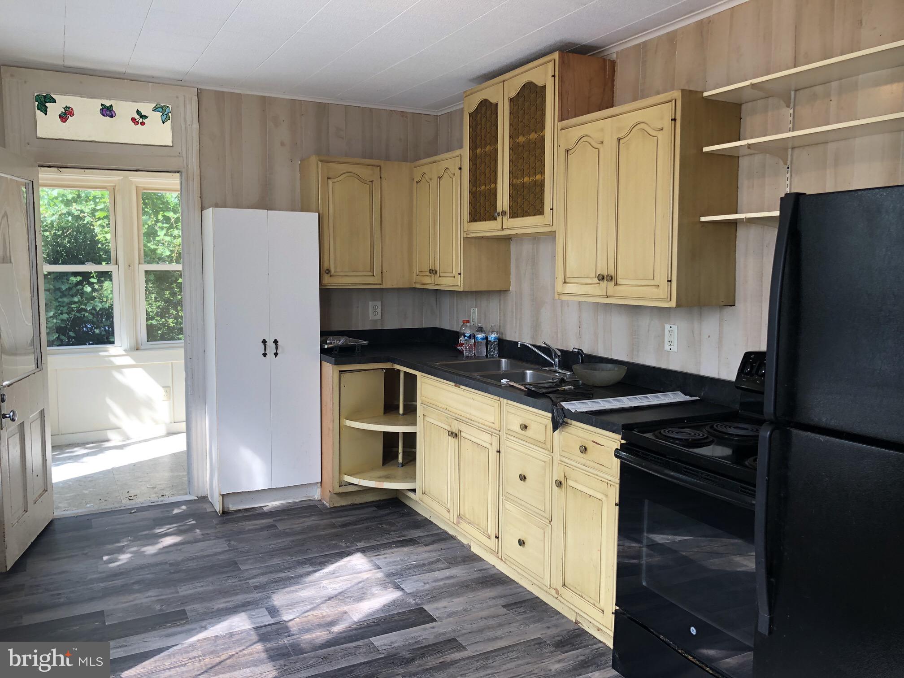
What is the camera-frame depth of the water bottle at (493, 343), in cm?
435.2
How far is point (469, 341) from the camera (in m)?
4.424
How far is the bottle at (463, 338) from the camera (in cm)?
456.1
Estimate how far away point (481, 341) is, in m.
4.435
